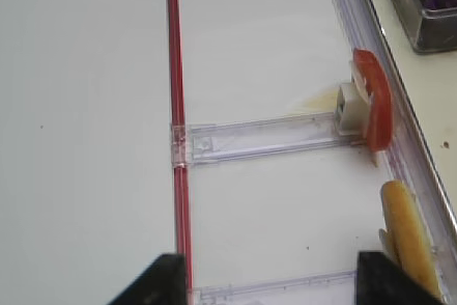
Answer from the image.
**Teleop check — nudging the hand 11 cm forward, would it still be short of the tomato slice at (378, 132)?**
yep

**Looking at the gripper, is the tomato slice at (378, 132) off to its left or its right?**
Right!

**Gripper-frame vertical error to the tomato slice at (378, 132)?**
Down 3.7 cm

